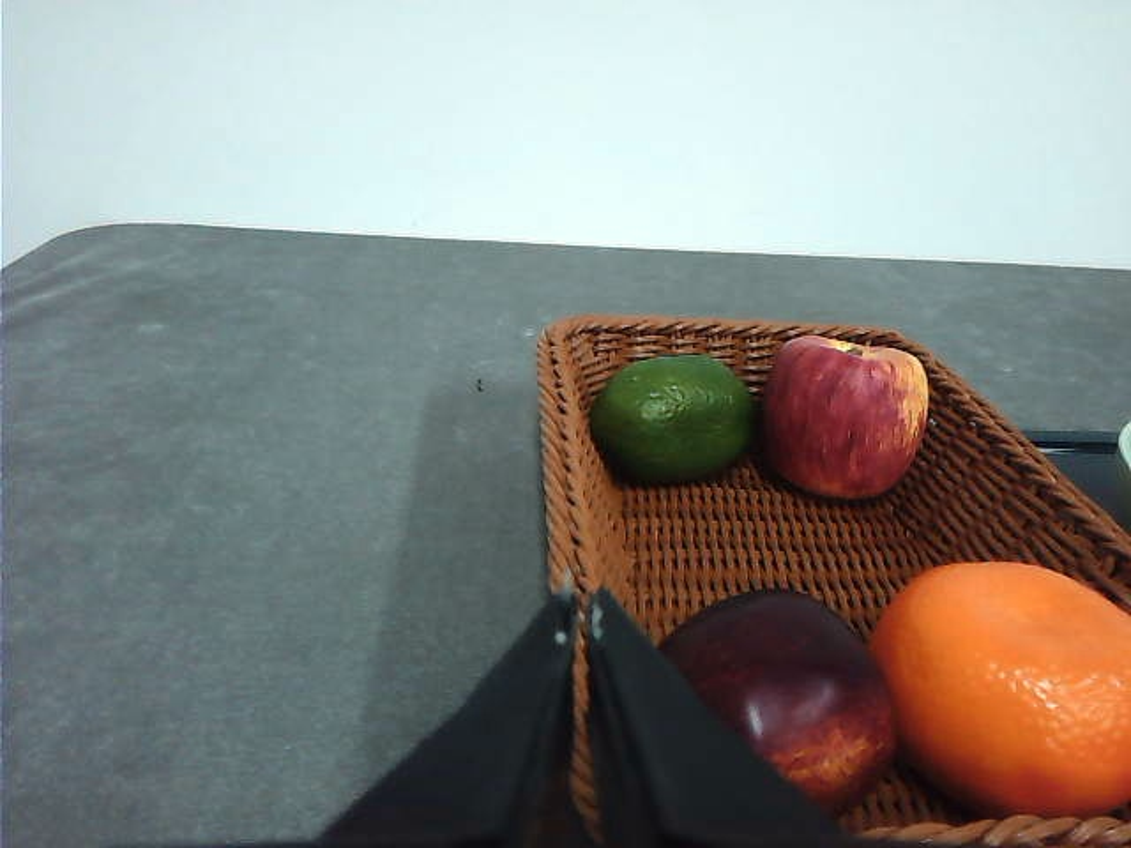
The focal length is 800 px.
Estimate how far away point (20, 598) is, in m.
0.298
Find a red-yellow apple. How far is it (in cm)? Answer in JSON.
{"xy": [845, 416], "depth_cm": 33.7}
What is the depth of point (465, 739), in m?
0.084
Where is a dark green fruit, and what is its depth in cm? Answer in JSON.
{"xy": [672, 416], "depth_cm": 34.5}
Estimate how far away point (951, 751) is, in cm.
21.4
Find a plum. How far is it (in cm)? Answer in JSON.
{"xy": [785, 698], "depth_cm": 19.7}
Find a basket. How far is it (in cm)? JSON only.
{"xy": [744, 529], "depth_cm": 35.1}
